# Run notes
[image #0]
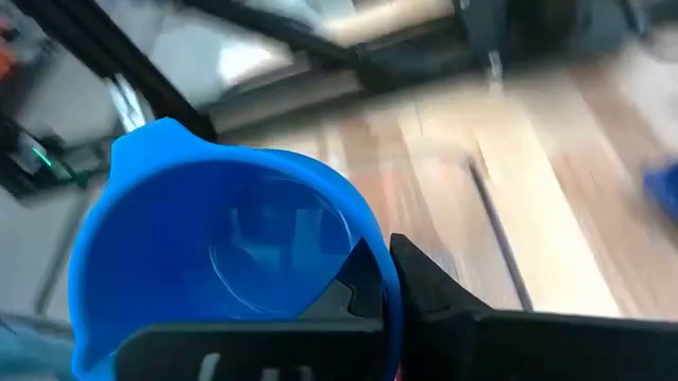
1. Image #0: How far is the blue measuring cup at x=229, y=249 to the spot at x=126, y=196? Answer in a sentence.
That's roughly 0.048 m.
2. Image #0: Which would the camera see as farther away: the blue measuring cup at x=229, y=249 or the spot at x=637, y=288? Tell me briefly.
the spot at x=637, y=288
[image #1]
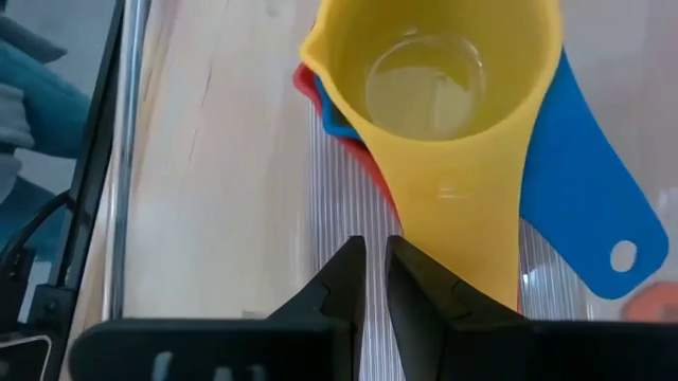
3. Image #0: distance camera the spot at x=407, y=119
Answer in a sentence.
It's about 0.324 m away.
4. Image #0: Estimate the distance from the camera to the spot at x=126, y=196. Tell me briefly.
0.088 m from the camera.
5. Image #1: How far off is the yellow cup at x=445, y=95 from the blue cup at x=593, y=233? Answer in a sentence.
The distance is about 0.069 m.
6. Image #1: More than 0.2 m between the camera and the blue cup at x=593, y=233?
No.
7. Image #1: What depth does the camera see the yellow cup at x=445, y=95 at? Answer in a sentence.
It's about 0.134 m away.
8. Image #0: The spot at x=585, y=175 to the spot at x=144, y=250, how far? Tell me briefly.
About 0.278 m apart.
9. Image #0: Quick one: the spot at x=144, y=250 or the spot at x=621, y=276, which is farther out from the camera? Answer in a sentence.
The spot at x=621, y=276 sits farther back.
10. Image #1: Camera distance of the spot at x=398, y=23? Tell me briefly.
Roughly 0.123 m.
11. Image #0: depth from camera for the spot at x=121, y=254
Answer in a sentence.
The depth is 0.099 m.
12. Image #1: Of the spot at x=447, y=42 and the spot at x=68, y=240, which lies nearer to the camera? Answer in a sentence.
The spot at x=447, y=42 is closest.
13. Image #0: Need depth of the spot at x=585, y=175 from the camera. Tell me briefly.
Somewhere near 0.248 m.
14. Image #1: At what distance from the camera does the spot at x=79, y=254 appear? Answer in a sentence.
Its depth is about 0.196 m.
